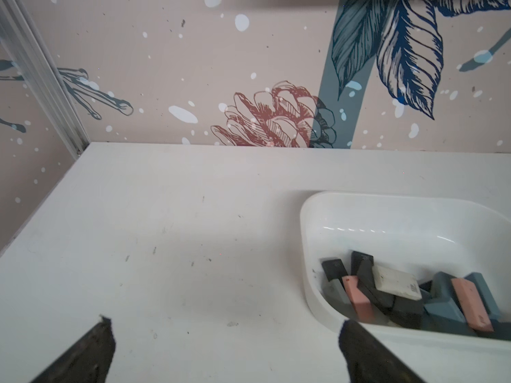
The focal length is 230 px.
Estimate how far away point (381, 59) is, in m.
0.405
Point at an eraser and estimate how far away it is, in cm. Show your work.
Position in the image: (411, 294)
Edge pixels: (373, 276), (419, 289)
Span in pixels = √((419 - 373)² + (289 - 276)²) = 48 px
Physical span ≈ 4.9 cm
Distance = focal length × physical span / span in pixels = 230 × 4.9 / 48 = 23.5 cm
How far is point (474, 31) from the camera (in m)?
0.366
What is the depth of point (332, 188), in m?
0.404
